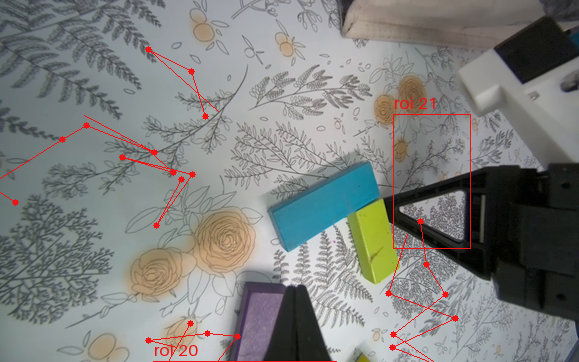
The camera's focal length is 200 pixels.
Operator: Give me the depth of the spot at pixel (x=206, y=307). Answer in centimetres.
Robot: around 13.1 centimeters
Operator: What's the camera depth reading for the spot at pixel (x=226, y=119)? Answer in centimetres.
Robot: around 13.7 centimeters
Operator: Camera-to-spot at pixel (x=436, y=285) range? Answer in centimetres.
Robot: around 21.4 centimeters
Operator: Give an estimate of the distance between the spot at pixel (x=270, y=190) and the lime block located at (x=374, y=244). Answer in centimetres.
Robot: around 9.4 centimeters
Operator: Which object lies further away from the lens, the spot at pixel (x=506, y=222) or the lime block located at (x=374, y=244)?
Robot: the lime block located at (x=374, y=244)
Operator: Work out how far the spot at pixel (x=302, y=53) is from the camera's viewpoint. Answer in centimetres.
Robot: around 15.9 centimeters
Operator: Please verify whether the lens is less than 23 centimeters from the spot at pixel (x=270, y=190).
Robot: yes
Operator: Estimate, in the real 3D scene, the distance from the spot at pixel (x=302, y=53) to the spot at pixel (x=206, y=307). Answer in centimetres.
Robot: around 18.4 centimeters
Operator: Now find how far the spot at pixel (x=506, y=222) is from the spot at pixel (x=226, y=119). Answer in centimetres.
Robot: around 18.5 centimeters
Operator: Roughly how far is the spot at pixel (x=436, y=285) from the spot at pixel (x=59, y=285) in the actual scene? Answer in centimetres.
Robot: around 29.8 centimeters
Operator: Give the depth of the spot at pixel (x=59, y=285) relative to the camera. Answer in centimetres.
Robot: around 10.5 centimeters
